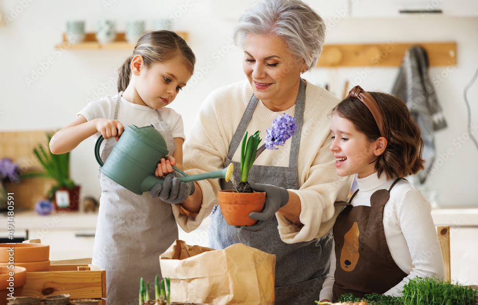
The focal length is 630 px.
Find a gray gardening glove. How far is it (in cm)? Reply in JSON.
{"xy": [269, 206], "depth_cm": 153.3}
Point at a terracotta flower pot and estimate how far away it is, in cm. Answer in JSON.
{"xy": [240, 206], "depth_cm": 146.1}
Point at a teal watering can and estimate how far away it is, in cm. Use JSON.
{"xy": [143, 160], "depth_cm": 151.2}
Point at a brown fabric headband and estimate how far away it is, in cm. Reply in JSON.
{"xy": [370, 106], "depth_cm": 168.5}
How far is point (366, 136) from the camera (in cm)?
169.2
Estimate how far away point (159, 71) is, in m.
1.75
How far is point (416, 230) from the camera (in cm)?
157.4
